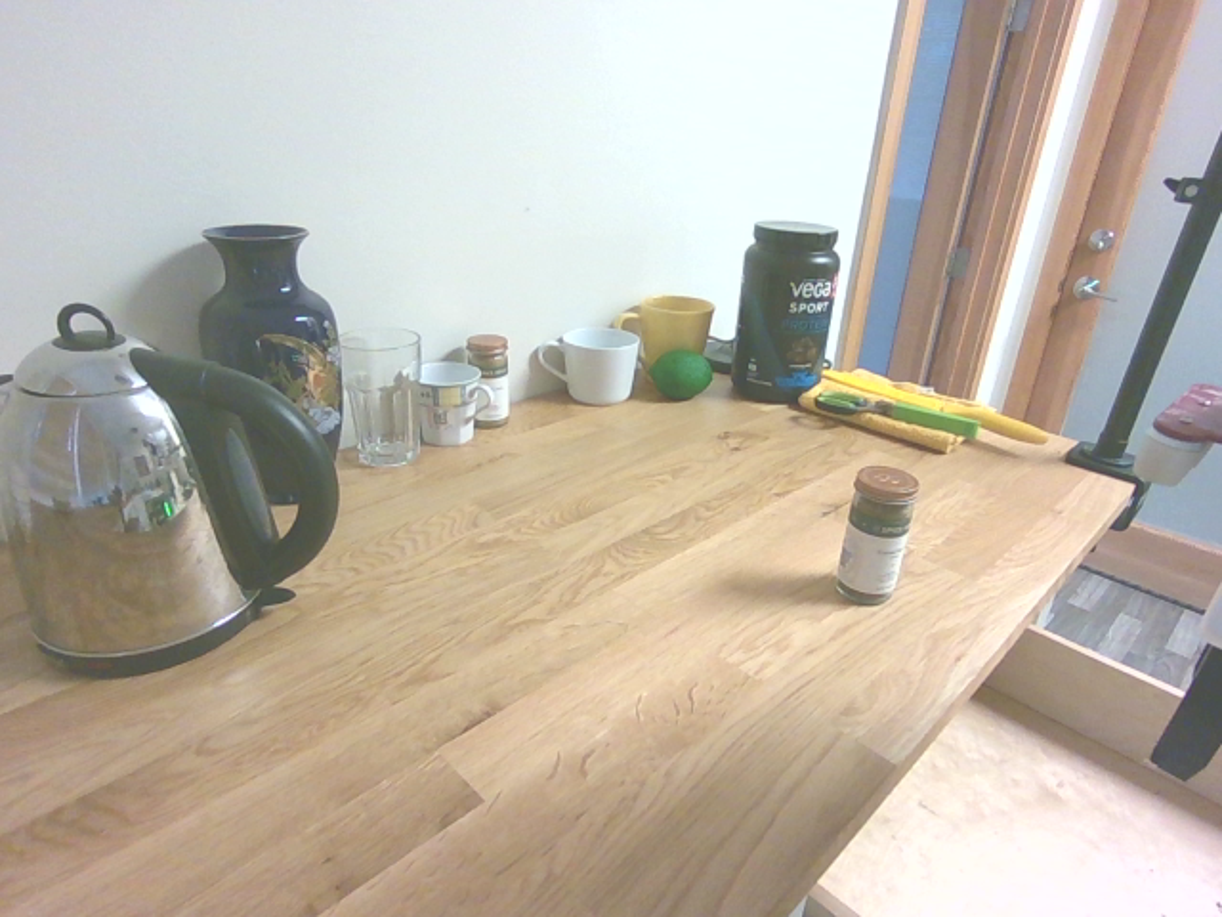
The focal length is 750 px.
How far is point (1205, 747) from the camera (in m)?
0.365
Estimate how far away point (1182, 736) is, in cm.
37.1
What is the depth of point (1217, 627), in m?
0.308
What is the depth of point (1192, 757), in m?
0.371
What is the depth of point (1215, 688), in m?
0.350
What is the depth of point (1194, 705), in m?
0.360
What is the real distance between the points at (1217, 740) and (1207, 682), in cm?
3.3
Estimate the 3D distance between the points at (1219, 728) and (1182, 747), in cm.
2.3
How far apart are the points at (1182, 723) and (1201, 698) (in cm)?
2.0
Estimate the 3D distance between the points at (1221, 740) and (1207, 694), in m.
0.025
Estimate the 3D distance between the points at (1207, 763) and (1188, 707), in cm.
3.1
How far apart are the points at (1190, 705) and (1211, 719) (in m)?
0.009
